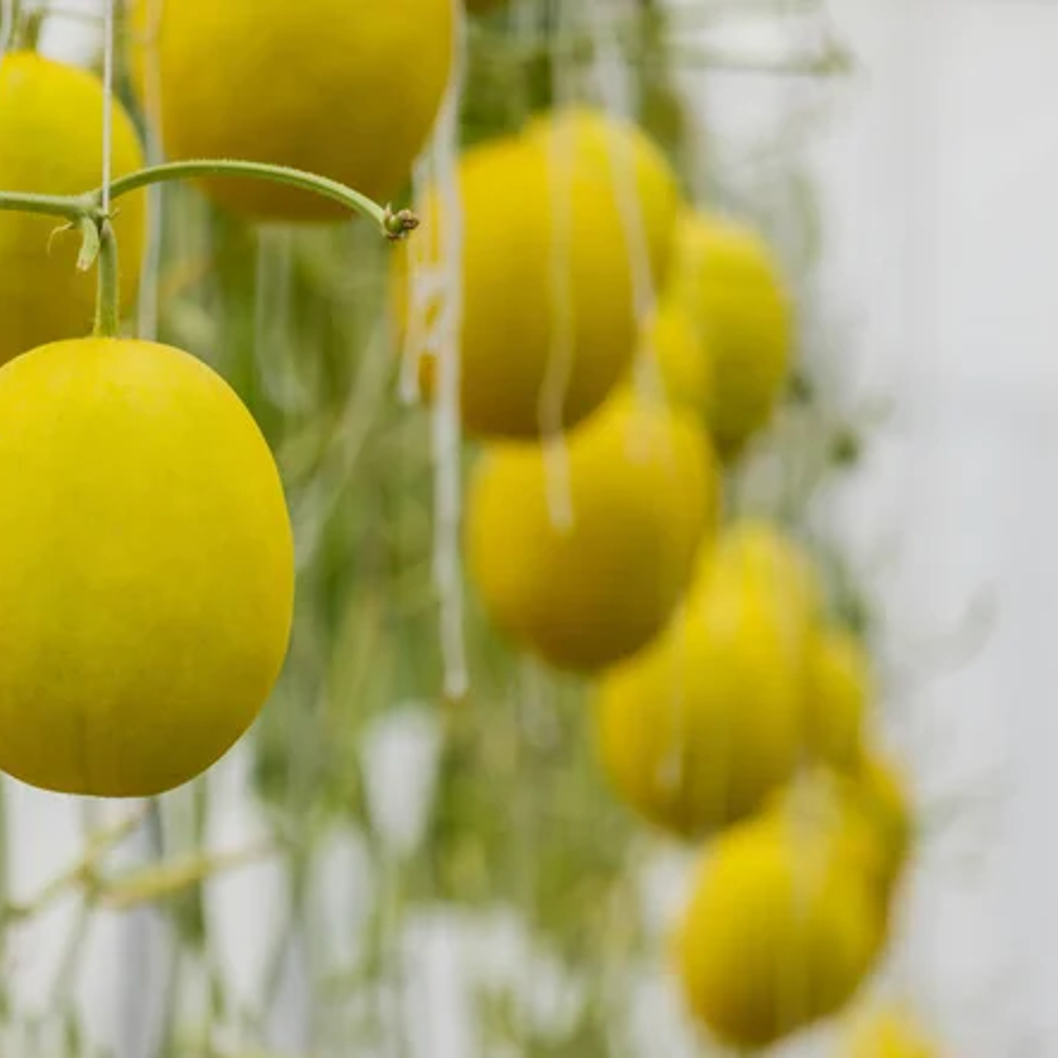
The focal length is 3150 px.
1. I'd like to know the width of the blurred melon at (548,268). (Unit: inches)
approximately 4.7in
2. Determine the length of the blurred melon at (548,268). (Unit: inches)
approximately 7.2in
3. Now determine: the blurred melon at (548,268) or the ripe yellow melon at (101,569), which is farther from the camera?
the blurred melon
